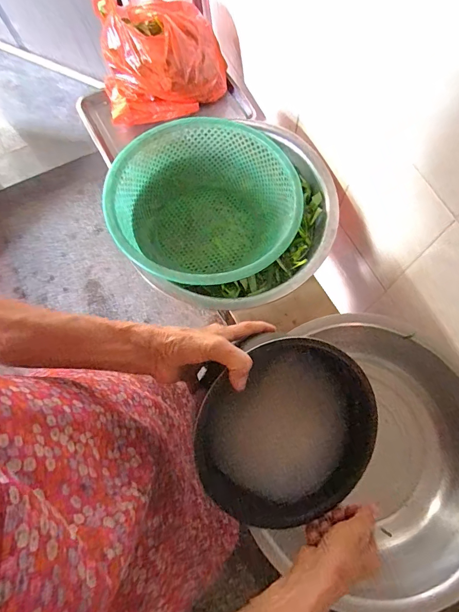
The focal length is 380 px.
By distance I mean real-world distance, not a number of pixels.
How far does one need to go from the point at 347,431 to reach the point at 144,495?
0.780 ft

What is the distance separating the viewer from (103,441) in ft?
1.177

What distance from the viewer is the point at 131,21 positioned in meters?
0.820

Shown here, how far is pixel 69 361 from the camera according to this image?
384mm

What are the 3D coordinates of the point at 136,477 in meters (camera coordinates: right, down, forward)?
(-0.086, 0.157, 0.369)

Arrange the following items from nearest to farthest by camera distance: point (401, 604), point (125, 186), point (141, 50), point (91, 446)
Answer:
point (91, 446)
point (401, 604)
point (125, 186)
point (141, 50)

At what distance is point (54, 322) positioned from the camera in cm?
37.2

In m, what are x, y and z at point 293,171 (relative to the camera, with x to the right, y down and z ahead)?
(0.123, -0.261, 0.715)

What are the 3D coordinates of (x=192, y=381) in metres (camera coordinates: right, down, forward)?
(-0.043, 0.087, 0.461)

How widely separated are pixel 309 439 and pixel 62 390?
28.6cm

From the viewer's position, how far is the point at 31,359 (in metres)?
0.377

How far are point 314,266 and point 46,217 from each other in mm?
1228

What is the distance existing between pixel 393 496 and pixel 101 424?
0.581 m

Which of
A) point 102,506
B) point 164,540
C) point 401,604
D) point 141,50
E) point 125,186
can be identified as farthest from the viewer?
point 141,50

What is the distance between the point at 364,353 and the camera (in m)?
0.753

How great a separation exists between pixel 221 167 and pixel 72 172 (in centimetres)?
95.2

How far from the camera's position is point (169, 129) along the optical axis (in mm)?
738

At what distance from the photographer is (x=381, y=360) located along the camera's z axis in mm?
744

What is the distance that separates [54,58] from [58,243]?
951 mm

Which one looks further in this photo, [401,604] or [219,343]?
[401,604]

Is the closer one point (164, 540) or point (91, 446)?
point (91, 446)

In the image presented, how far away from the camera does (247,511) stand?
0.463m

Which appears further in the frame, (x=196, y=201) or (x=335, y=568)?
(x=196, y=201)
